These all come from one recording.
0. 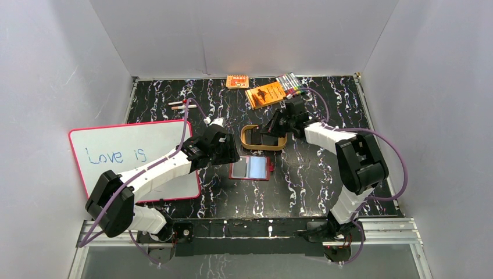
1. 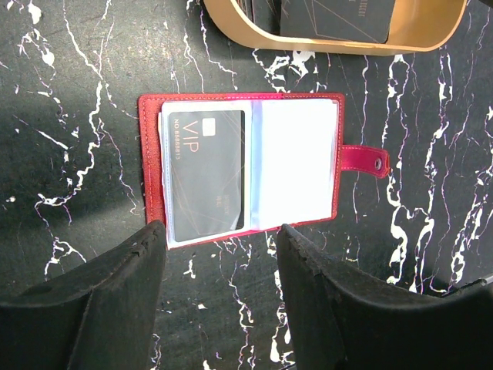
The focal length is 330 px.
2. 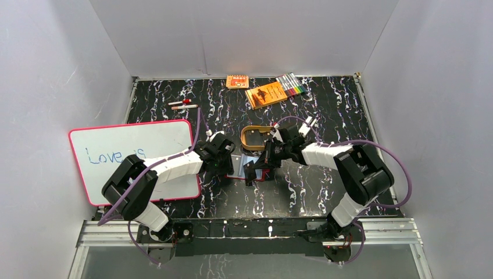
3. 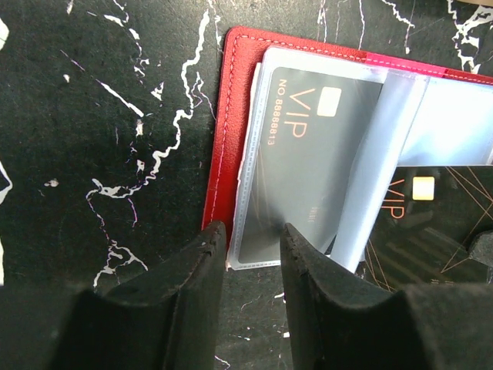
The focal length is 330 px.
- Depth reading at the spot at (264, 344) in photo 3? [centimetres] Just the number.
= 19.6
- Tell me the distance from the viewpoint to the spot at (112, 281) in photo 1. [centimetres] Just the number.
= 7.9
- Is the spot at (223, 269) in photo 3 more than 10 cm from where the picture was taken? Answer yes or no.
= Yes
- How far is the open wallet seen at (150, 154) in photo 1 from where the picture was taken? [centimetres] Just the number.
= 20.7
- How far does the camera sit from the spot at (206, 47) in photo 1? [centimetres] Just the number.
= 21.1
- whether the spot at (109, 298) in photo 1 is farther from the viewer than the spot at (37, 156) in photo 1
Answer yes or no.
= No
